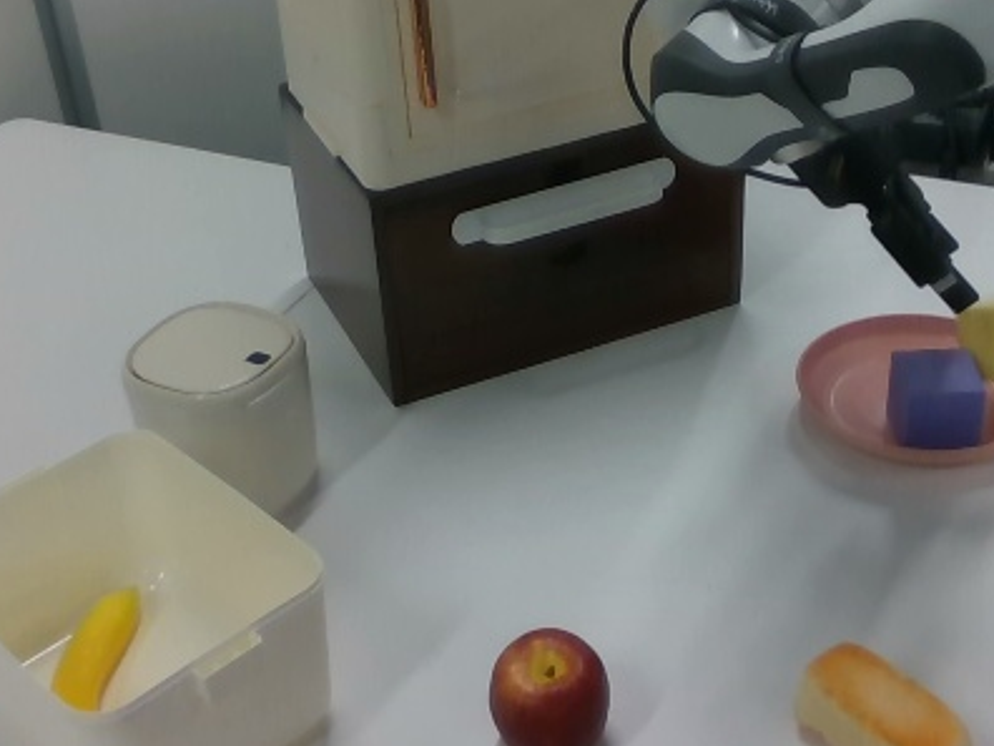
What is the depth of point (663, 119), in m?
0.995
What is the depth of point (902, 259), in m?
1.099
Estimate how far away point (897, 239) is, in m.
1.094
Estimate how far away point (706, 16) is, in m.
0.987
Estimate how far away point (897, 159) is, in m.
1.113
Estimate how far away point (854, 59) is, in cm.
85.6
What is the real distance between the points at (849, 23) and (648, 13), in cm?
24.6
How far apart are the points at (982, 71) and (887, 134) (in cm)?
29.1
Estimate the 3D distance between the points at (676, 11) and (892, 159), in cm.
19.5
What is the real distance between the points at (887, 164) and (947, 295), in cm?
10.7
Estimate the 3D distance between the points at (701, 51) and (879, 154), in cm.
21.3
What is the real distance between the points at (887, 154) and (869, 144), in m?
0.017
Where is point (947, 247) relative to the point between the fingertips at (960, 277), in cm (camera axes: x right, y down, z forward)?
0.2, -2.5, 3.6
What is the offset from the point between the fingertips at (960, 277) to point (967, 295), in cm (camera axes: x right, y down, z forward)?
-1.3, 1.4, -5.5
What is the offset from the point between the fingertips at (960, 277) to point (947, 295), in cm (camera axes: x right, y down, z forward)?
-2.7, 1.4, -5.3
